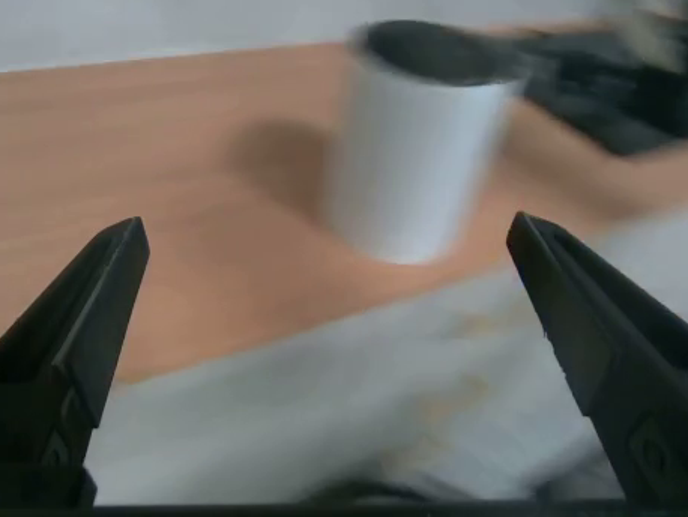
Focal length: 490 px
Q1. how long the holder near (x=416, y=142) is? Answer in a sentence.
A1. The estimated length of the holder near (x=416, y=142) is 22.7 cm.

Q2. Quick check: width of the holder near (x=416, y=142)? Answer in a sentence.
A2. The real-world width of the holder near (x=416, y=142) is close to 13.5 cm.

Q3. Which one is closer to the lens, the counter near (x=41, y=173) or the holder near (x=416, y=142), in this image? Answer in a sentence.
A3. In the depth comparison of the counter near (x=41, y=173) and the holder near (x=416, y=142), the closer one is the holder.

